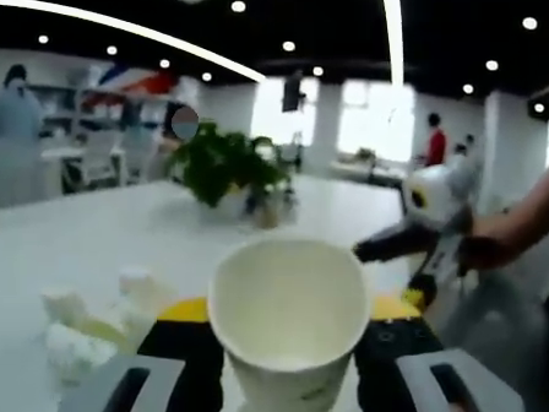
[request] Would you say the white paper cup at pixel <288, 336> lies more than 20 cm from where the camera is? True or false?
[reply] False
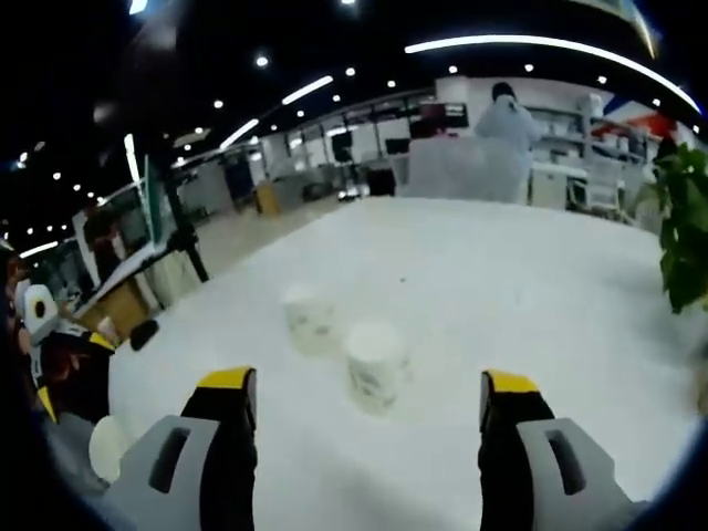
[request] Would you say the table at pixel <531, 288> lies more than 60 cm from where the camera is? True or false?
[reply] False
